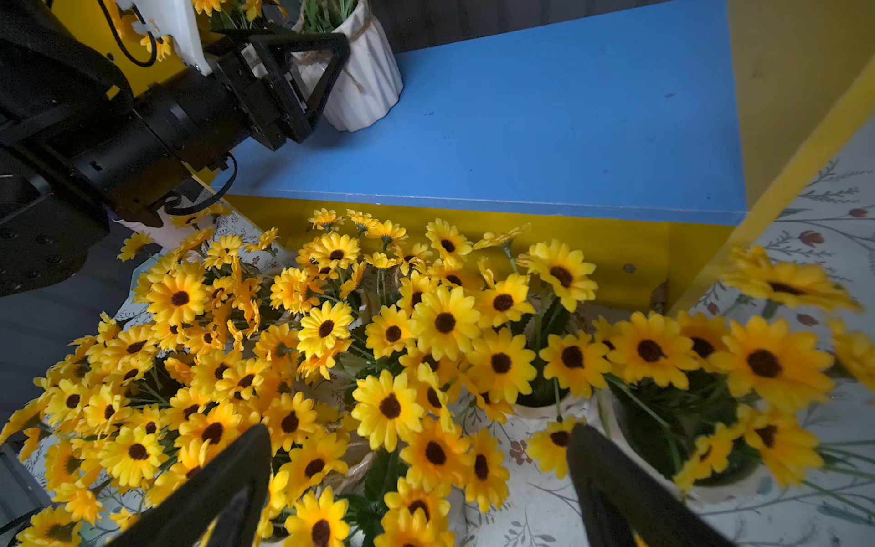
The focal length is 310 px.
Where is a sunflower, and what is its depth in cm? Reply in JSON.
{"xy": [773, 361], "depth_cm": 13.1}
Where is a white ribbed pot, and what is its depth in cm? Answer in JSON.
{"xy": [369, 86], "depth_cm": 29.2}
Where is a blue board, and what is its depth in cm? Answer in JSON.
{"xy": [575, 118], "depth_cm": 23.1}
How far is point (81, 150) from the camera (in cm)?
20.1
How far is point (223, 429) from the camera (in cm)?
19.4
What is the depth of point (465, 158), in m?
0.25
